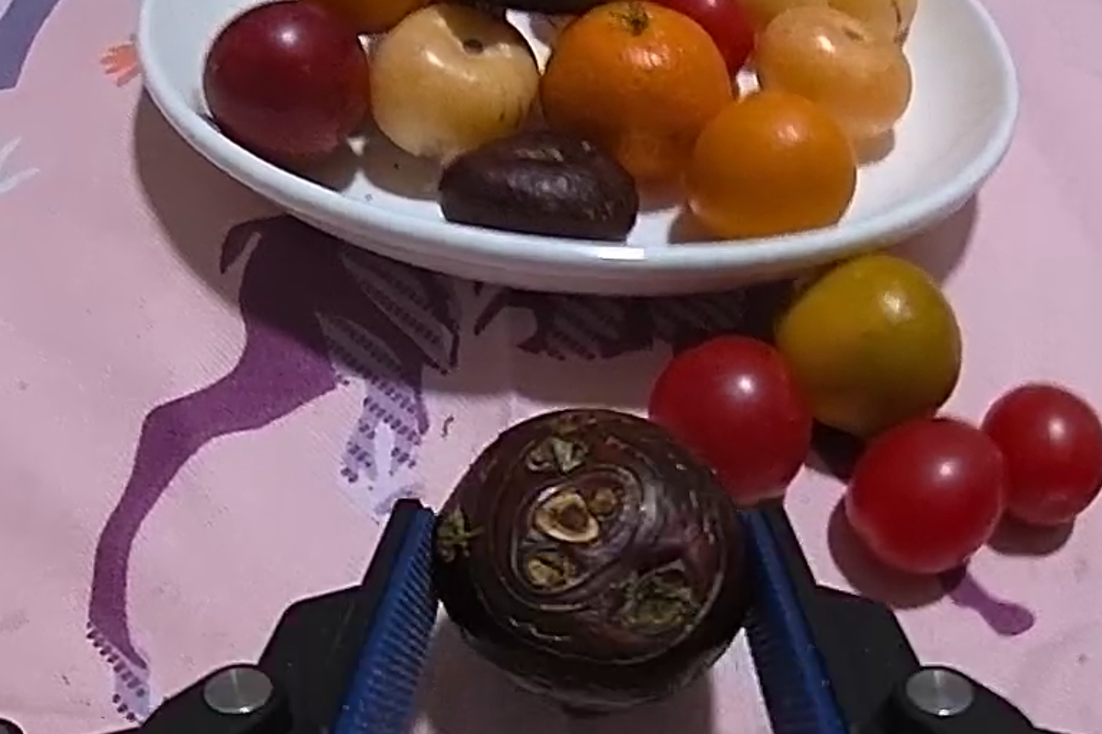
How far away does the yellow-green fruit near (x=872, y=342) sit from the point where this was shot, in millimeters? Around 159 mm.
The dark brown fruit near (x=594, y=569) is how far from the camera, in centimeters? Around 10.4 cm.
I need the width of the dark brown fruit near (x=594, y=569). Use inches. Around 1.6 in.
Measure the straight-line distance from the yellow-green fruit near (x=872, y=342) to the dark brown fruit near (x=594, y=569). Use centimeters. Around 8.0 cm.
